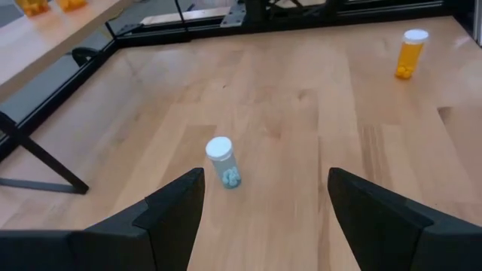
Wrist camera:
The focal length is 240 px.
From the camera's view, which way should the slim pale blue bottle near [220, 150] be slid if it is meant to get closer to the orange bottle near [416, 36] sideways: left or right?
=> right
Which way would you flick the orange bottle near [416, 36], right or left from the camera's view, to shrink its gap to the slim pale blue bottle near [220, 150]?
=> left
